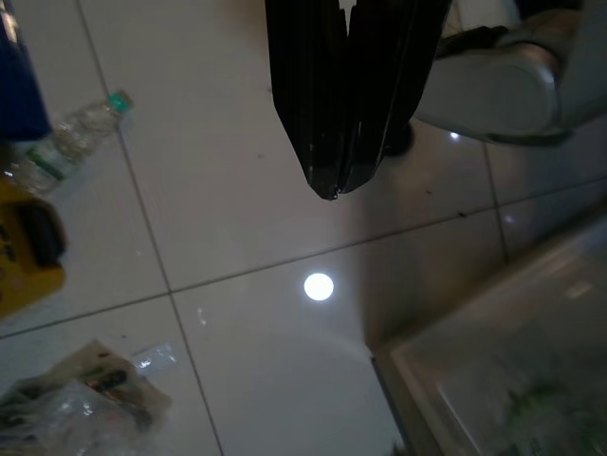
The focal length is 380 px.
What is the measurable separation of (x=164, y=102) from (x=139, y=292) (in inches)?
11.94

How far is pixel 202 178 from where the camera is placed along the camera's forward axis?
594 mm

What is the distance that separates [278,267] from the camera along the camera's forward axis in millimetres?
620

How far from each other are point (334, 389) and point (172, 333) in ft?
0.951

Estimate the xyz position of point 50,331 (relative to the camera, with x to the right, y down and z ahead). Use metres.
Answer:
(-0.414, 0.158, 0.611)

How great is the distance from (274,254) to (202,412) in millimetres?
303

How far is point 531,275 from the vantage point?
1.942 ft

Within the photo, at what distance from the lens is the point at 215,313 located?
24.59 inches

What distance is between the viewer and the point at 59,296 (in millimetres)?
606

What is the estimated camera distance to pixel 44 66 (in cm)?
55.7

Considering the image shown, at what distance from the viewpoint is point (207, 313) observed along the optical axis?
624 mm

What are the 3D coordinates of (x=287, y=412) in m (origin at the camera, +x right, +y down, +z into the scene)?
(-0.028, 0.308, 0.648)

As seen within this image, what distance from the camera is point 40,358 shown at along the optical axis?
61.7 centimetres

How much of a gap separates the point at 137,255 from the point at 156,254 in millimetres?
30

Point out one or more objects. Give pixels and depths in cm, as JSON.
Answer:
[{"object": "loose bottle", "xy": [66, 134], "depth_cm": 53.9}]
